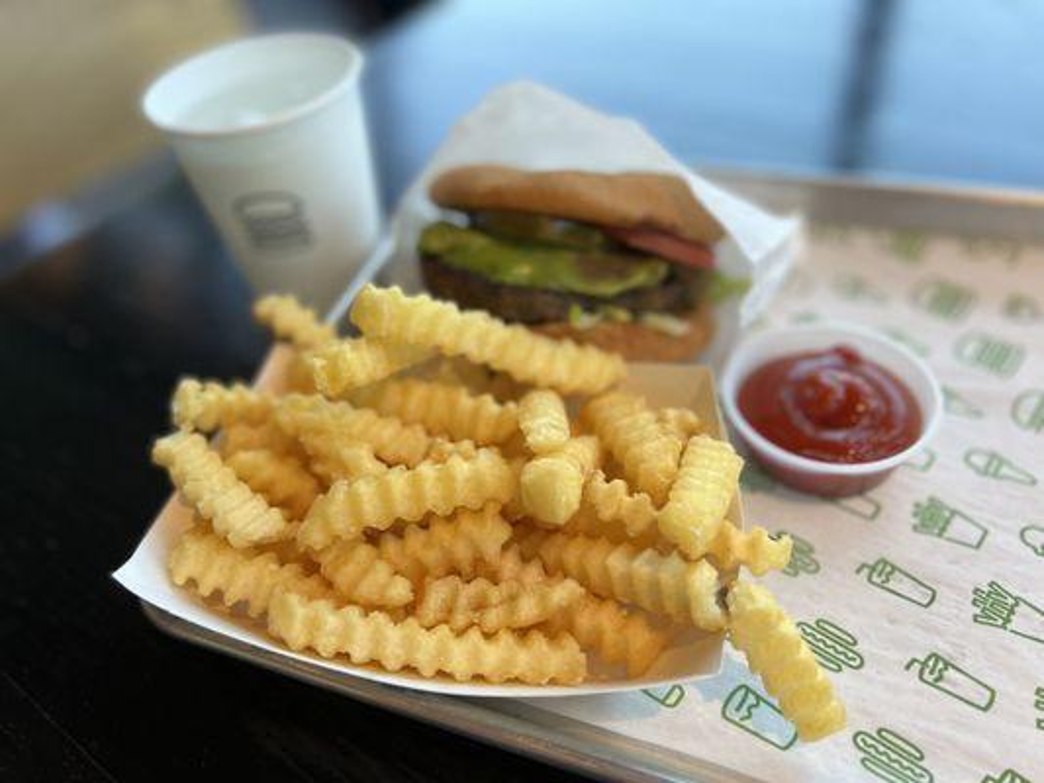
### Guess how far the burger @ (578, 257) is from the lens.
~415 mm

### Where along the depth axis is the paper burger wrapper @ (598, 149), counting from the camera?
~416 mm

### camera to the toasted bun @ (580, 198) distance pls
~404 mm

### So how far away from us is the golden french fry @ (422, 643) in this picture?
~315 mm

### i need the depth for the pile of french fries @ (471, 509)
~335 mm

